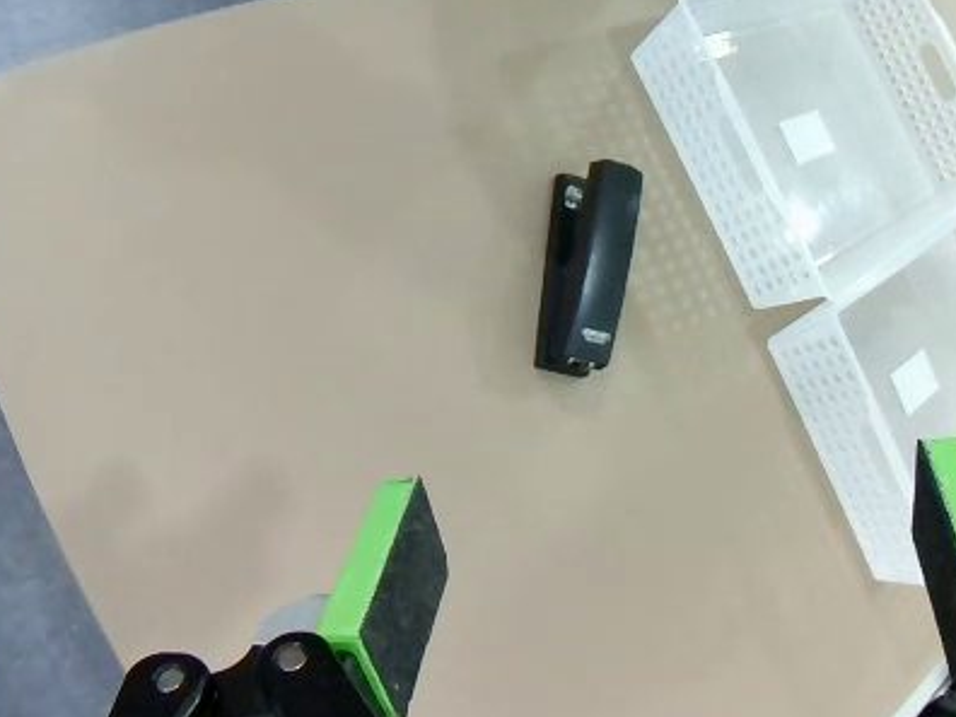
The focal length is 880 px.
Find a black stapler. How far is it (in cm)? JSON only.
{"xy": [590, 264], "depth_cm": 46.1}
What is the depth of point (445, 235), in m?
0.474
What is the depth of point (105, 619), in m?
0.321
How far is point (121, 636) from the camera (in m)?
0.323
